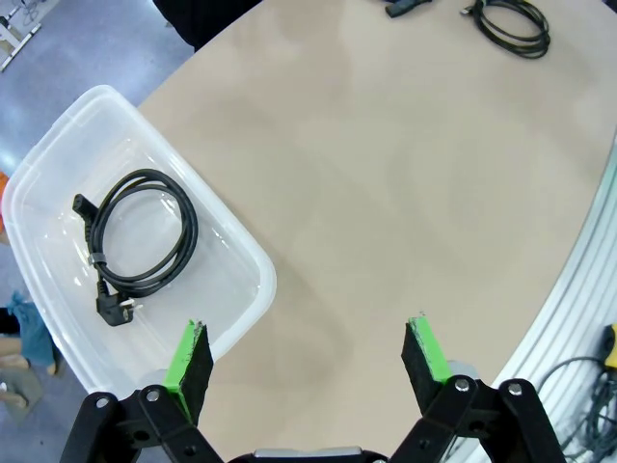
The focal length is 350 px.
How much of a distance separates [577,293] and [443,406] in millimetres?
606

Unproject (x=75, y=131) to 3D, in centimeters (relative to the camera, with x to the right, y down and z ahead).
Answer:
(-28.6, -13.0, 34.9)

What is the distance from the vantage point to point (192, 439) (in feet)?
0.24

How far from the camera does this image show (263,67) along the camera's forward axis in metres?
0.45

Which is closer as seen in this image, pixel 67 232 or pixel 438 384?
pixel 438 384

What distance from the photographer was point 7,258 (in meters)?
1.40

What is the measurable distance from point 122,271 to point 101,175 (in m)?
0.14

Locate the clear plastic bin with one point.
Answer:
[227,276]

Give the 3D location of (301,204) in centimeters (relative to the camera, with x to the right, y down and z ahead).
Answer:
(-0.8, -3.9, 40.4)

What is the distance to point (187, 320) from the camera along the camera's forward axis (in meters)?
0.38

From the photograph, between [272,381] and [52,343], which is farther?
[52,343]

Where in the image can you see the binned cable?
(140, 242)

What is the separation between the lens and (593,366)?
1.489 feet

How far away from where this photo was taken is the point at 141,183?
0.39 m

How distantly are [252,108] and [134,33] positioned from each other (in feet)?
6.16

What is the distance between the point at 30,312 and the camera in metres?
1.22

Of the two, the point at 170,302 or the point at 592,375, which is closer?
the point at 170,302

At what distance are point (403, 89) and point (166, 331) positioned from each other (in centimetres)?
43.2

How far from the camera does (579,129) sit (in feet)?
1.33
